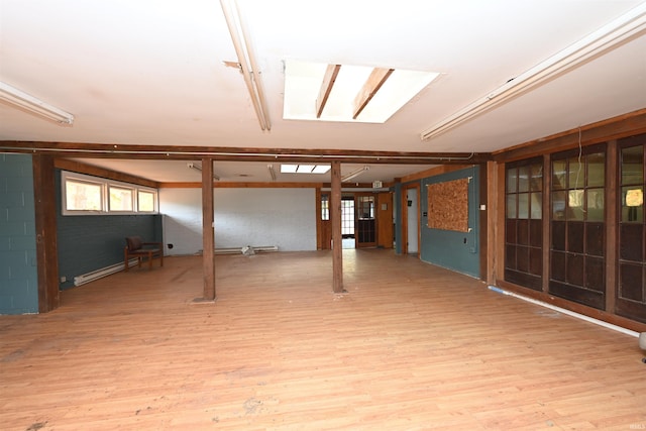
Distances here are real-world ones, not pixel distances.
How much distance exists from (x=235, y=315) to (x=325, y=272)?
8.97ft

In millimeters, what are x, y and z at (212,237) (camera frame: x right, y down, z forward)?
(-1721, 346, 4219)

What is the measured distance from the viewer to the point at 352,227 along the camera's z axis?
410 inches

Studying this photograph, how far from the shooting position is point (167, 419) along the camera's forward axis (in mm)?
1773

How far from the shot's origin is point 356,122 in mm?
3051

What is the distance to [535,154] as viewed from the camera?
4020 mm

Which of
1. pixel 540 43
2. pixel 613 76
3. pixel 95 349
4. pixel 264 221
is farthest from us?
pixel 264 221

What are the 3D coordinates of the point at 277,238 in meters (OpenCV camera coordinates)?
(-1.53, 0.77, 9.02)

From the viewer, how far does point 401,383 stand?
83.9 inches

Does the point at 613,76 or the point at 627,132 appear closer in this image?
the point at 613,76

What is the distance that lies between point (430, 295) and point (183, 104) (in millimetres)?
4199

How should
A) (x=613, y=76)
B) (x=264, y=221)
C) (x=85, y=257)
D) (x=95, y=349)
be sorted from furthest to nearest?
(x=264, y=221) > (x=85, y=257) > (x=95, y=349) > (x=613, y=76)

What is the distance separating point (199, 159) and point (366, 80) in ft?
9.79

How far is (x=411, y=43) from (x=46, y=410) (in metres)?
3.41

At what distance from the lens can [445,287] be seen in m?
4.75

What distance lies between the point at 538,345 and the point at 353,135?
3.05 meters

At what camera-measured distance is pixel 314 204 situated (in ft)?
30.3

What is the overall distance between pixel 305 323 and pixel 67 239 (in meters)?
4.82

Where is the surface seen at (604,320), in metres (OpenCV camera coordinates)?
(3.26, 1.22, 3.14)

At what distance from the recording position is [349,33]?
1.54m

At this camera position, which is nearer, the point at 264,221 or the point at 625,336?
the point at 625,336

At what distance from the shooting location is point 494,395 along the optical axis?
1976mm

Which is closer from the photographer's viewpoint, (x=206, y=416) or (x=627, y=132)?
(x=206, y=416)
